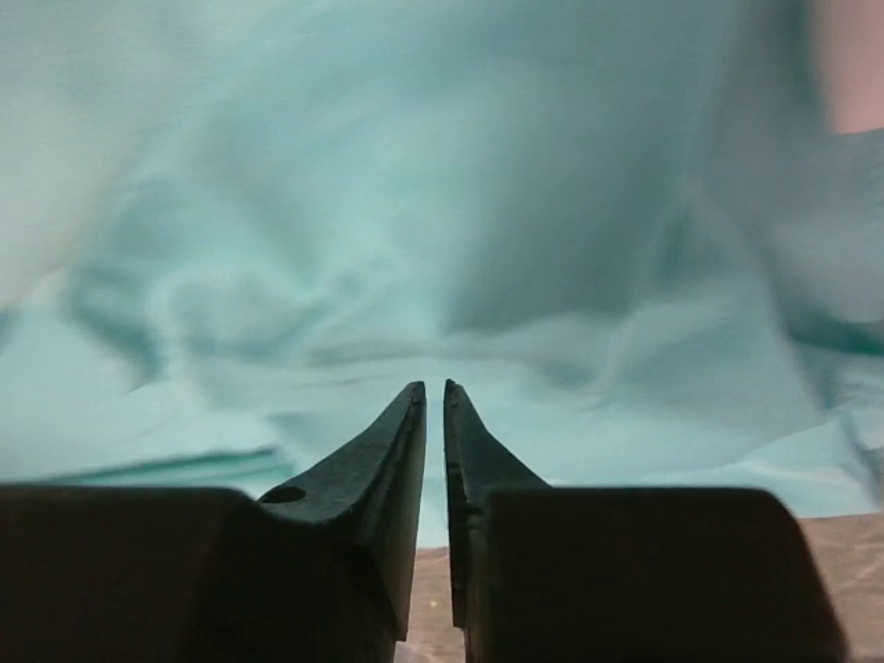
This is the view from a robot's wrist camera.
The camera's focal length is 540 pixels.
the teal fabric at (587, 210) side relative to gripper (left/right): Right
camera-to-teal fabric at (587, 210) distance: 13.2 cm
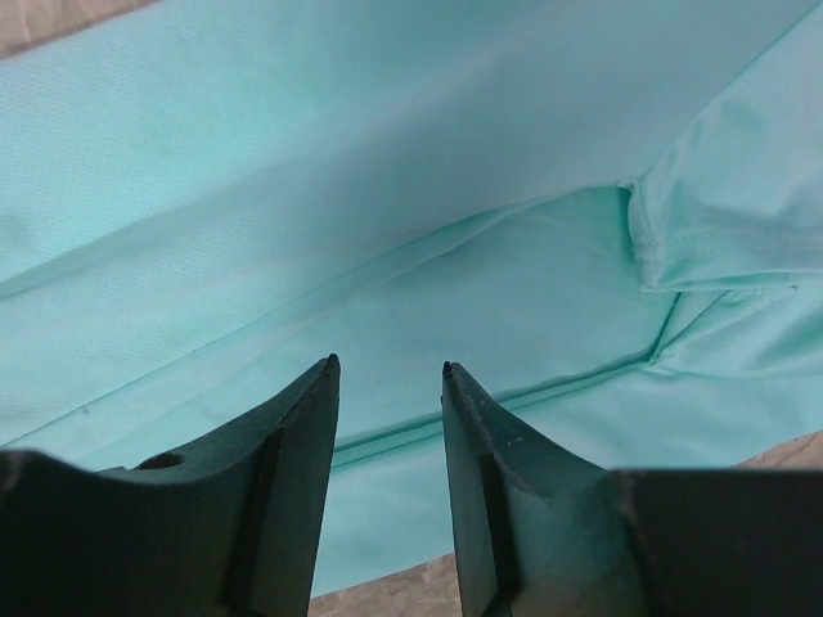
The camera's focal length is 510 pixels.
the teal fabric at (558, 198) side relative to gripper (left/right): Right
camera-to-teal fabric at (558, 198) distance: 18.7 cm
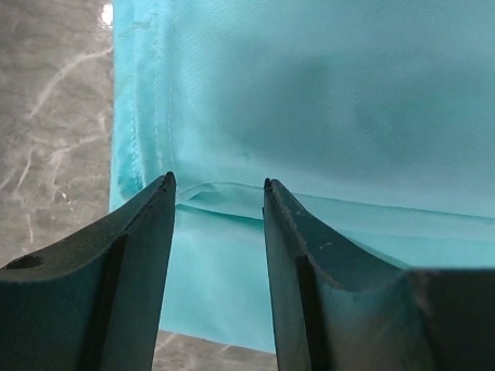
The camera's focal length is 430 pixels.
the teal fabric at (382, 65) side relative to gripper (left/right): Right
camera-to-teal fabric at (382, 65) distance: 15.8 cm
